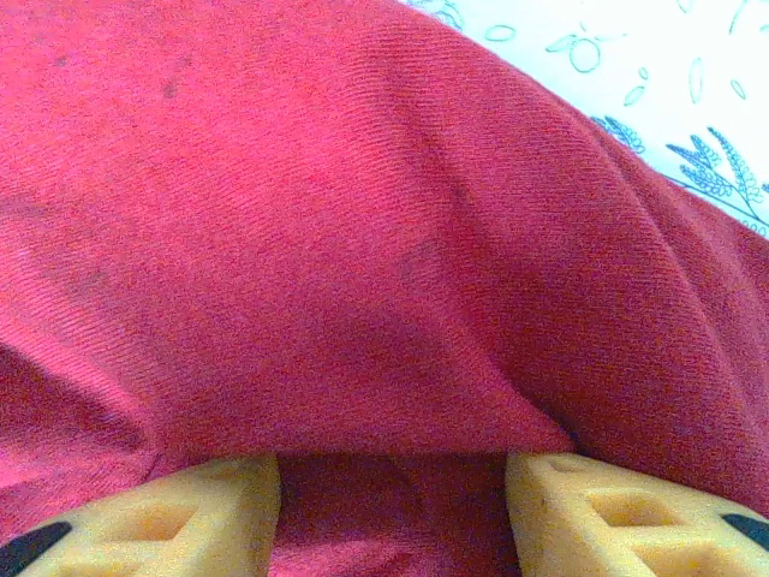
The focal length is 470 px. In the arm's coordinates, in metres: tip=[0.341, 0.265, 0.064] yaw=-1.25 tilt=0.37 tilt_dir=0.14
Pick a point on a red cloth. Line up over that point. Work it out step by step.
Red cloth: pixel (303, 227)
Spot straight below the gripper: (390, 450)
Offset right in the picture ≈ -0.014 m
Offset up in the picture ≈ 0.047 m
Picture right, in the arm's axes = (cos(yaw), sin(yaw)) = (cos(-1.25), sin(-1.25)) = (0.315, -0.949)
Picture up, in the arm's axes = (-sin(yaw), cos(yaw)) = (0.949, 0.315)
Move = offset right × picture right + offset up × picture up = -0.014 × (0.315, -0.949) + 0.047 × (0.949, 0.315) = (0.040, 0.028) m
Target = tip + move = (0.341, 0.265) + (0.040, 0.028) = (0.381, 0.293) m
Distance to move = √(0.040² + 0.028²) = 0.049 m
Lined up already (within 0.02 m)? 0.049 ≥ 0.02, so no
